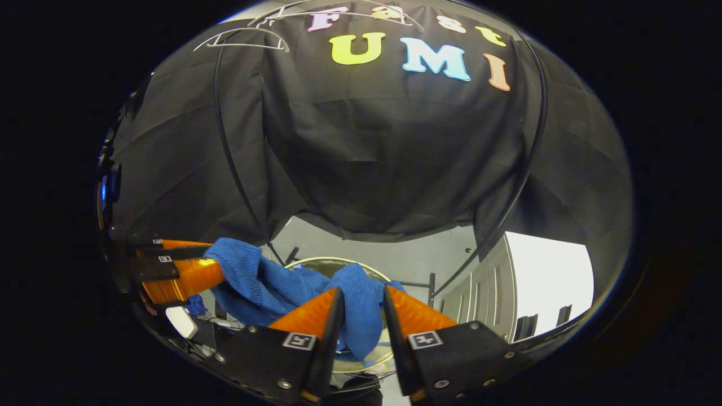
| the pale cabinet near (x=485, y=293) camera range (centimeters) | 35.4 |
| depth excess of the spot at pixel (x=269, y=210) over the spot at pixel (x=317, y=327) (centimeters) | 110.8 |
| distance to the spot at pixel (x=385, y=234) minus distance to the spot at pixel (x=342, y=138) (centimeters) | 42.3 |
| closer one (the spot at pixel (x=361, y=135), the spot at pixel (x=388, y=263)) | spot at pixel (x=361, y=135) |
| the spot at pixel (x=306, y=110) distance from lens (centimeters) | 79.8 |
